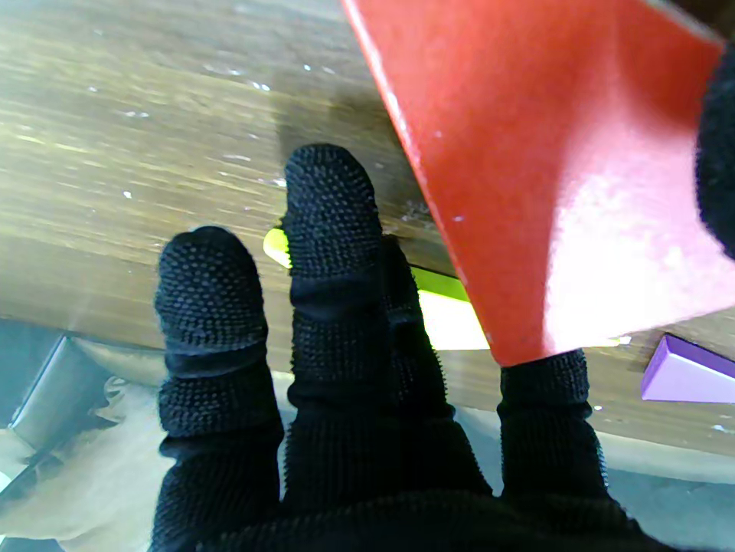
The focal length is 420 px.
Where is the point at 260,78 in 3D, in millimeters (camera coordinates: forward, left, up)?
(83, 20, 38)

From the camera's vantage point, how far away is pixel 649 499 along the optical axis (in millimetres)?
420

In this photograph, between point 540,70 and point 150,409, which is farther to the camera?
point 150,409

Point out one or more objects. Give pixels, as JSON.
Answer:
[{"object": "red triangle", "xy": [568, 175]}]

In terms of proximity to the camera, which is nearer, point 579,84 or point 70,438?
point 579,84

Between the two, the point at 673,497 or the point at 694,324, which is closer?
the point at 694,324

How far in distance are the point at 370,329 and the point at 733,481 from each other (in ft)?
1.911

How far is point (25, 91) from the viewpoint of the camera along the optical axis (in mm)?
102

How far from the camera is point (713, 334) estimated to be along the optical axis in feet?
0.471

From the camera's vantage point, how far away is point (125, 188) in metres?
0.136

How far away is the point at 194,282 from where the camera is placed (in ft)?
0.279

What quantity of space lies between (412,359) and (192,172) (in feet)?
0.259

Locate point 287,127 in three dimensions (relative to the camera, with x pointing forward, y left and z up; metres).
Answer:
(0.093, 0.017, 0.032)

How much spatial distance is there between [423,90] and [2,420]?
0.576 metres

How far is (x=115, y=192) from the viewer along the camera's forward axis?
140 mm

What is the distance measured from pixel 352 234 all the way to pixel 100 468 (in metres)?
0.468

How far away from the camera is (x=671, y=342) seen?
0.505 ft

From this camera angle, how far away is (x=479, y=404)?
0.375 m
